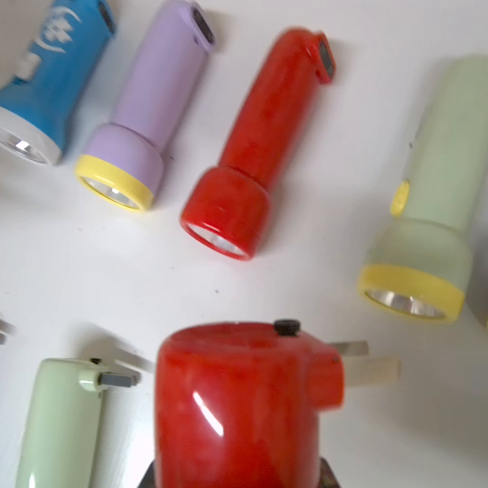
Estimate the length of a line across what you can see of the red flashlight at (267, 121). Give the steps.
Real size ≈ 12.4 cm
Opposite edges: (211, 248), (308, 30)
Apparent size = √((308 - 211)² + (248 - 30)²) = 239 px
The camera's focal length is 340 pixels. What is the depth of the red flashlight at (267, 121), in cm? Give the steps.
Distance = focal length · real size / apparent size = 340 · 12.4 / 239 = 17.6 cm
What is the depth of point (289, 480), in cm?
6.4
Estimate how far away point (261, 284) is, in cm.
19.5
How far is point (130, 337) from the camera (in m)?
0.21
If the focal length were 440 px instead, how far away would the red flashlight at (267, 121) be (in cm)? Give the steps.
Distance = focal length · real size / apparent size = 440 · 12.4 / 239 = 22.8 cm
